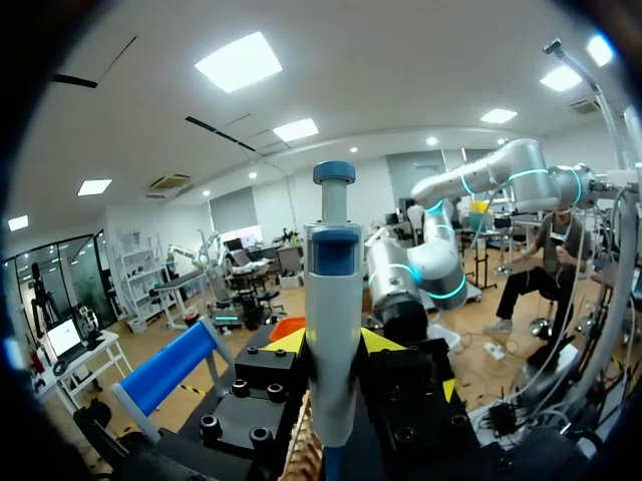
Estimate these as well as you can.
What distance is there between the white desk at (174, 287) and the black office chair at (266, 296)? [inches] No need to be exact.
57 inches.
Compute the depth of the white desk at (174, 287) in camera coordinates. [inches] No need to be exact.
97 inches.
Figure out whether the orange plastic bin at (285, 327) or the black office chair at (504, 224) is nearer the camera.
The orange plastic bin.
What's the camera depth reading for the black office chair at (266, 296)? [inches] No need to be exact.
105 inches.
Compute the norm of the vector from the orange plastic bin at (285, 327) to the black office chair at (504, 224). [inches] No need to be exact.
134 inches.
